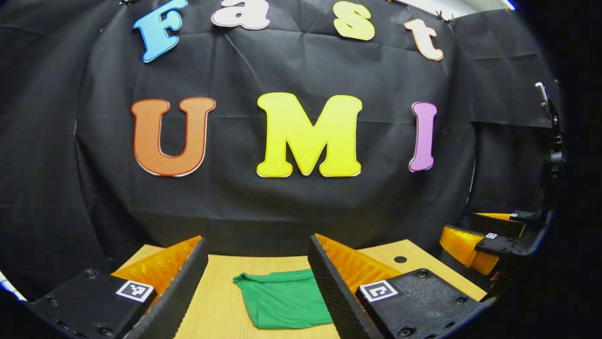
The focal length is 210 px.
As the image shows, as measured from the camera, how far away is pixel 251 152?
0.612 m

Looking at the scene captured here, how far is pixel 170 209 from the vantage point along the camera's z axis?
1.887 feet

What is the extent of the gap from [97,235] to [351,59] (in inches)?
48.10

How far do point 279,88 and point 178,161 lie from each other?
41.3 cm

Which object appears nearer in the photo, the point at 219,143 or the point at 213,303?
the point at 213,303

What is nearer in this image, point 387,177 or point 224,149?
point 224,149

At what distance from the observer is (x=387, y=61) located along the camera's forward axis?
68.7 cm

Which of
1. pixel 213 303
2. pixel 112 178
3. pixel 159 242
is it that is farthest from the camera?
pixel 159 242

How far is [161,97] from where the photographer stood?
527 mm

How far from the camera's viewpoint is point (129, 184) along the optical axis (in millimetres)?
528

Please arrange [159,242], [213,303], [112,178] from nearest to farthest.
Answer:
1. [213,303]
2. [112,178]
3. [159,242]

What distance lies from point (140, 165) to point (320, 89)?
66.6 cm

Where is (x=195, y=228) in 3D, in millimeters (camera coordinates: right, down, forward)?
(-336, 229, 604)

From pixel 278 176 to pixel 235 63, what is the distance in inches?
17.27

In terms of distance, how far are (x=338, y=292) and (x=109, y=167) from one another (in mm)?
759

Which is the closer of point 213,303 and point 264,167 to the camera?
point 213,303

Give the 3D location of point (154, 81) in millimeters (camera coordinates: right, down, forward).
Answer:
(-479, -332, 510)

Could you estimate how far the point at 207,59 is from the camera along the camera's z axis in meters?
0.546

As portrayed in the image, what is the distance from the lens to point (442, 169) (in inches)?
30.59

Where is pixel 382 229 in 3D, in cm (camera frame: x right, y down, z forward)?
(32.6, 26.6, 75.0)

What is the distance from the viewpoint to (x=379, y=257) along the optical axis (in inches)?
26.66

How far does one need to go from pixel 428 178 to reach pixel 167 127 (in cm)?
100.4

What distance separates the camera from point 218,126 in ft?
1.909
